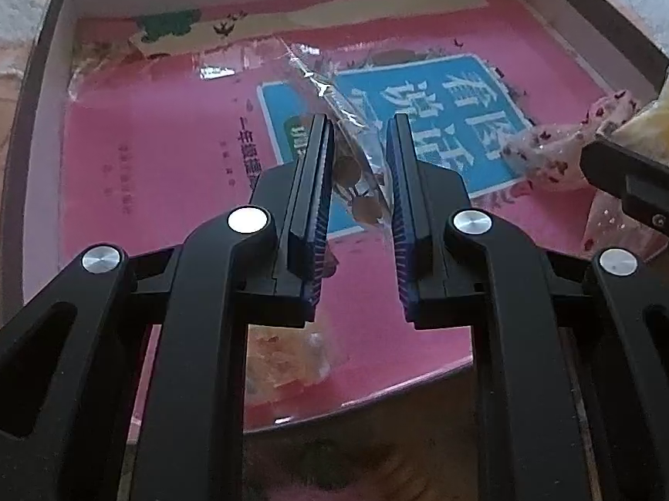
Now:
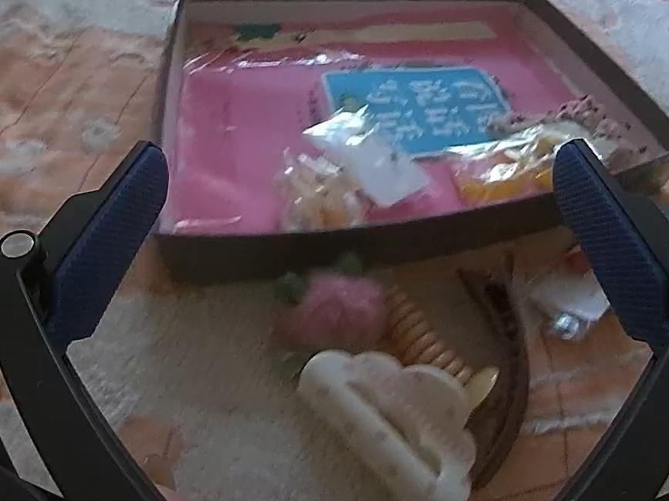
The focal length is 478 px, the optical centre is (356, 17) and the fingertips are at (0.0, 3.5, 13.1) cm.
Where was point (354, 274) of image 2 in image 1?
[333, 486]
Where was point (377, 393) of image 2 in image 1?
out of view
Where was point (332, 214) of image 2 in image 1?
[287, 362]
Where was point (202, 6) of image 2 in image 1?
out of view
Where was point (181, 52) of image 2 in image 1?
[61, 67]
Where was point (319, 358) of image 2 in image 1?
out of view
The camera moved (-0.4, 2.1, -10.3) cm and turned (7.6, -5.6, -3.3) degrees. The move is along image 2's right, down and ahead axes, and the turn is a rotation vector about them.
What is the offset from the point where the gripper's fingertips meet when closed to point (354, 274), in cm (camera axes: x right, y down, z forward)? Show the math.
Same point in image 1: (333, 486)
Lens distortion: too large to triangulate
Estimated depth: about 16.1 cm
Right of the camera: about -0.1 cm
Down from the camera: about 9.7 cm
Offset = (right, down, depth) - fingertips = (-0.1, 9.7, 16.1) - (0.0, 3.5, 13.1) = (-0.1, 6.2, 3.0) cm
Between the fingers? no
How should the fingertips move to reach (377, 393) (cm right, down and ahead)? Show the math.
Same point in image 1: out of view, so can't triangulate
Estimated depth: about 12.2 cm
Right of the camera: about 0.7 cm
Down from the camera: about 12.5 cm
Offset = (right, down, depth) - fingertips = (0.7, 12.5, 12.2) - (0.0, 3.5, 13.1) = (0.7, 9.0, -0.9) cm
Between the fingers? no
